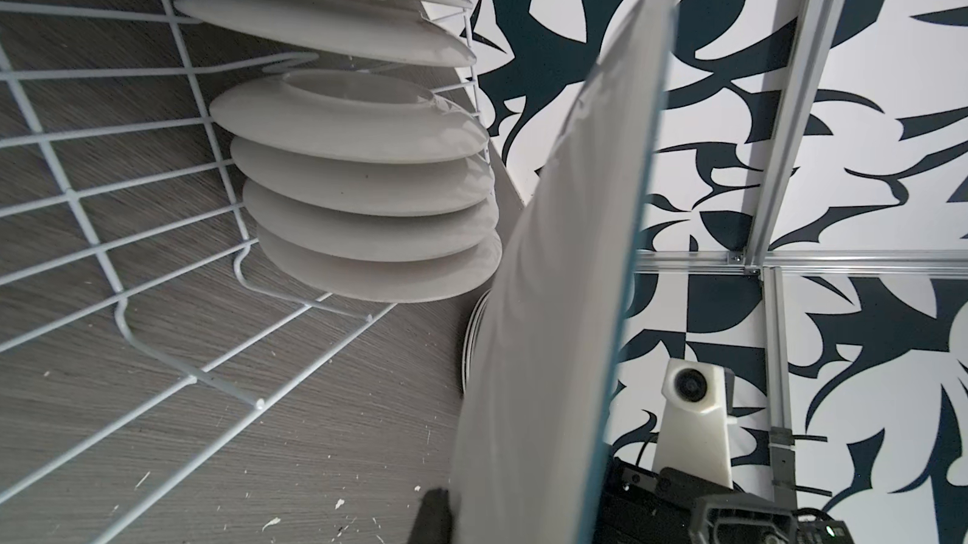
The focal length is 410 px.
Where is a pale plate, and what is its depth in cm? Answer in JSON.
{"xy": [331, 233], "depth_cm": 23.1}
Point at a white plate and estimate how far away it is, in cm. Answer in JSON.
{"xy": [331, 113], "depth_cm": 22.7}
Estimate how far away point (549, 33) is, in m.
0.538
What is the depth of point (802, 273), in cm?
80.1
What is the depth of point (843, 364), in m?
0.720
